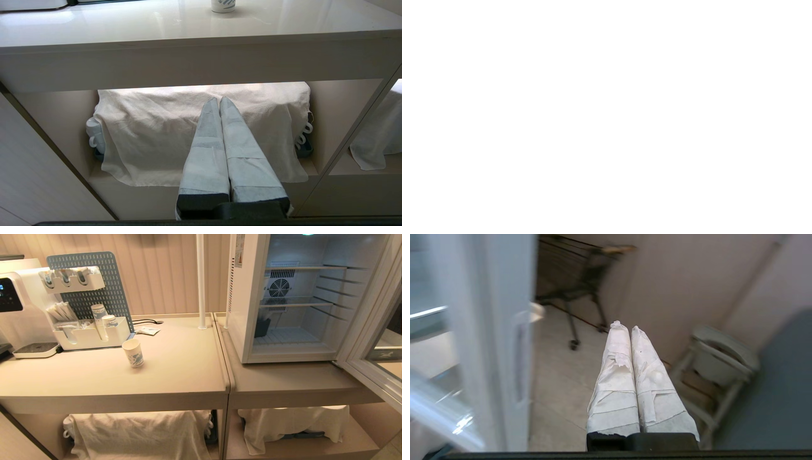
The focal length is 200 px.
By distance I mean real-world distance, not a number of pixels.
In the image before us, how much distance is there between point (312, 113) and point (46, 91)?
2.559 ft

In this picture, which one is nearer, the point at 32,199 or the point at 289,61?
the point at 289,61

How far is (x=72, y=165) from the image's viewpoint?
651 mm

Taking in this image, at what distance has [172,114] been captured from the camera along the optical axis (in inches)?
27.09

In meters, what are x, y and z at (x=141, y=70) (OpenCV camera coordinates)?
(-0.120, -0.090, 0.406)

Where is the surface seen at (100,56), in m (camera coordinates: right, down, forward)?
(-0.190, -0.110, 0.383)

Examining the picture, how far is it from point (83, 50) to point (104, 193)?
0.598m

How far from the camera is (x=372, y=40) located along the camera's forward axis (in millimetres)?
367

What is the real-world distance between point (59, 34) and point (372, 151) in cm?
96.6

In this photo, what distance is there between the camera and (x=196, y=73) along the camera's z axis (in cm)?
41.3

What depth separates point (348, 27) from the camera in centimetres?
36.5

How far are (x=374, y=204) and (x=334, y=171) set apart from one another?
360 millimetres

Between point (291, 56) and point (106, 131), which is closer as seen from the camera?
point (291, 56)

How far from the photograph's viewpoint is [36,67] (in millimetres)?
403

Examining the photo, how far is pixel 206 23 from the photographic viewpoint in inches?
16.02

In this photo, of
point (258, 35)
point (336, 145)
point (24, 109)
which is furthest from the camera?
point (336, 145)

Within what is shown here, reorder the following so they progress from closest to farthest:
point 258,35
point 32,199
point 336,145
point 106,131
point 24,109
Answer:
point 258,35 < point 24,109 < point 336,145 < point 106,131 < point 32,199

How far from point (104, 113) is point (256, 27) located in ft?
1.830

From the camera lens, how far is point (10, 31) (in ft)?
1.410

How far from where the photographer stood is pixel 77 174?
2.214 feet

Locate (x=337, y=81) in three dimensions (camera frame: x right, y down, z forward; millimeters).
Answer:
(386, -98, 581)

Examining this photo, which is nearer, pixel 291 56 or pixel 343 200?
pixel 291 56

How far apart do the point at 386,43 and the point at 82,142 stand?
2.736 ft
